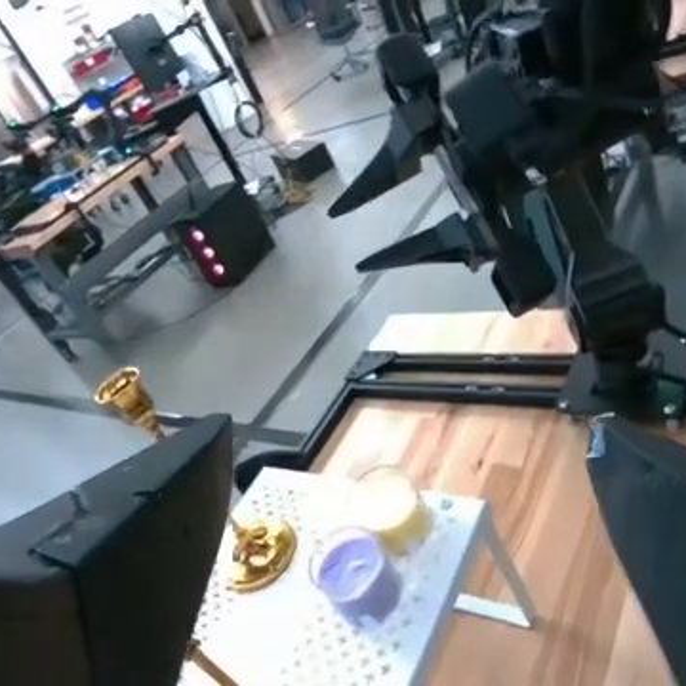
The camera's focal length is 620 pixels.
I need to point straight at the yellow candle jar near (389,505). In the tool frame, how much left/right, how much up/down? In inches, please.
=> The alignment correction needed for the yellow candle jar near (389,505) in the gripper's frame is 0.5 in right and 8.2 in down.
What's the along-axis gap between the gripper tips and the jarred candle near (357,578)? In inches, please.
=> The approach-axis offset between the TCP and the jarred candle near (357,578) is 9.2 in.
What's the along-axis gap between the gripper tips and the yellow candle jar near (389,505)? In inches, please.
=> The approach-axis offset between the TCP and the yellow candle jar near (389,505) is 11.5 in.
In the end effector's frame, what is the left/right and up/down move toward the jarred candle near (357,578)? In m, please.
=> Aligning the claw with the jarred candle near (357,578) in the end effector's frame takes 0.012 m left and 0.227 m down.
